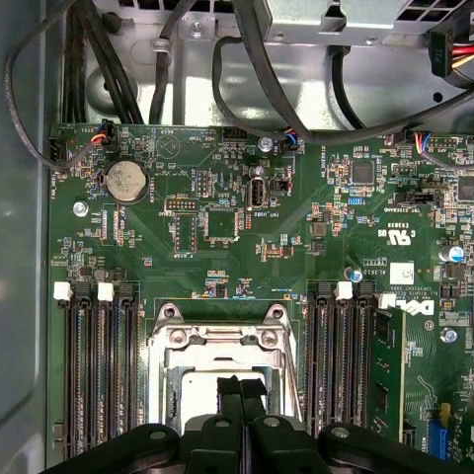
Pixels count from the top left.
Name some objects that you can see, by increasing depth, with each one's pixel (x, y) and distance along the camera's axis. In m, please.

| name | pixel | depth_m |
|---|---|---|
| black memory slot | [91, 315] | 0.196 |
| black memory slot | [129, 310] | 0.196 |
| black memory slot | [113, 314] | 0.197 |
| black memory slot | [364, 308] | 0.199 |
| black memory slot | [342, 312] | 0.200 |
| black memory slot | [328, 322] | 0.201 |
| black memory slot | [351, 390] | 0.202 |
| black memory slot | [313, 343] | 0.203 |
| black cable | [96, 23] | 0.203 |
| black cable | [117, 96] | 0.209 |
| black cable | [338, 53] | 0.209 |
| black cable | [67, 90] | 0.213 |
| black cable | [78, 70] | 0.214 |
| black cable | [163, 59] | 0.216 |

